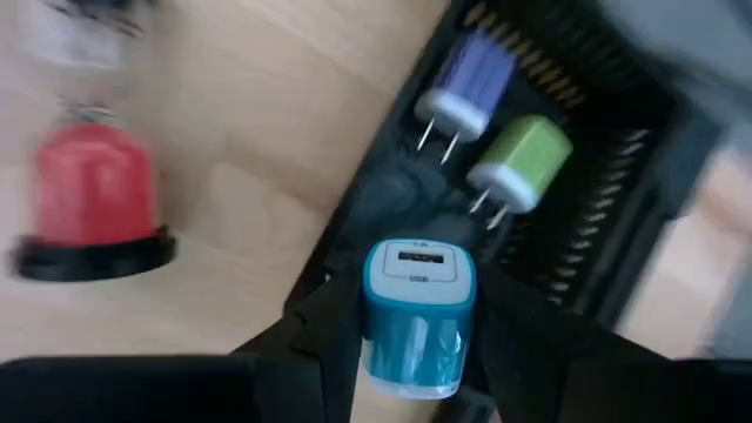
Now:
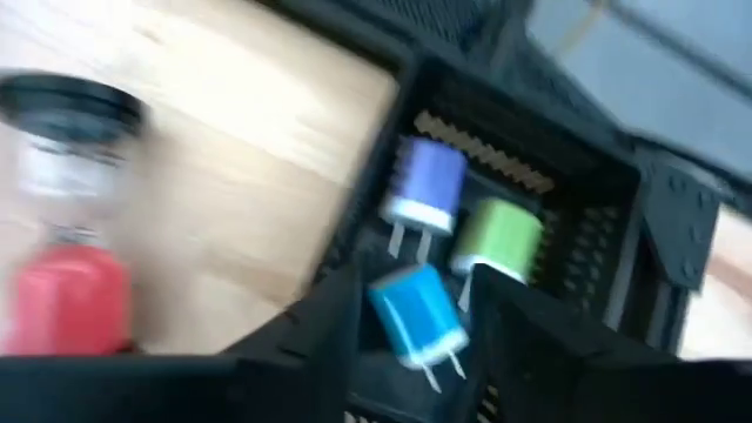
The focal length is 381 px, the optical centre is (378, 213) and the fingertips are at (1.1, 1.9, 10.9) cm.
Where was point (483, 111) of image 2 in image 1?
[543, 12]
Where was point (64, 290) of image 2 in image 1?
[88, 170]
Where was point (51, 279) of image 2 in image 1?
[73, 158]
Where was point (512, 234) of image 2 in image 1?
[539, 153]
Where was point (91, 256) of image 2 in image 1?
[113, 137]
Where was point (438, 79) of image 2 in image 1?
out of view
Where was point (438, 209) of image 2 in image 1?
[478, 114]
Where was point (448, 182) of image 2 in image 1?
[491, 86]
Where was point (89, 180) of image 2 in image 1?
[106, 50]
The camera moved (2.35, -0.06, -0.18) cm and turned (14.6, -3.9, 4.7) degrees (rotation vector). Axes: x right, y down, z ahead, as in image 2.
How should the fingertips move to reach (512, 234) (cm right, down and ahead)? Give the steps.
In image 1: (539, 153)
Lens distortion: small
Without the rotation = (539, 153) rotated by (-14.6, 3.9, -4.7) degrees = (567, 236)
Disparity in x = 567 − 512 = 55 px
Pixels from centre = 567 − 378 = 189 px
Depth = (focal length × move right − pixels from centre × move ahead) / disparity = (381 × 2.35 − 189 × (-0.18)) / 55 = (895.35 − (-34.02)) / 55 = 929.37 / 55 = 16.9 cm
Right of the camera = (x − centre x) × depth / focal length = (512 − 378) × 16.9 / 381 = 5.9 cm
Down from the camera = (y − centre y) × depth / focal length = (234 − 213) × 16.9 / 381 = 0.9 cm
From the fingertips = (right, down, depth) − fingertips = (5.9, 0.9, 16.9) − (1.1, 1.9, 10.9) = (4.8, -1.0, 6.0) cm
Between the fingers? no
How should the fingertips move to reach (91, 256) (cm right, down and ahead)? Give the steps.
In image 1: (113, 137)
Lens distortion: small
Without the rotation = (113, 137) rotated by (-14.6, 3.9, -4.7) degrees = (151, 256)
Disparity in x = 151 − 91 = 60 px
Pixels from centre = 151 − 378 = -227 px
Depth = (focal length × move right − pixels from centre × move ahead) / disparity = (381 × 2.35 − (-227) × (-0.18)) / 60 = (895.35 − 40.86) / 60 = 854.49 / 60 = 14.2 cm
Right of the camera ≈ -10.9 cm
Down from the camera ≈ 1.6 cm
From the fingertips = (right, down, depth) − fingertips = (-10.9, 1.6, 14.2) − (1.1, 1.9, 10.9) = (-12.0, -0.3, 3.3) cm
Between the fingers? no
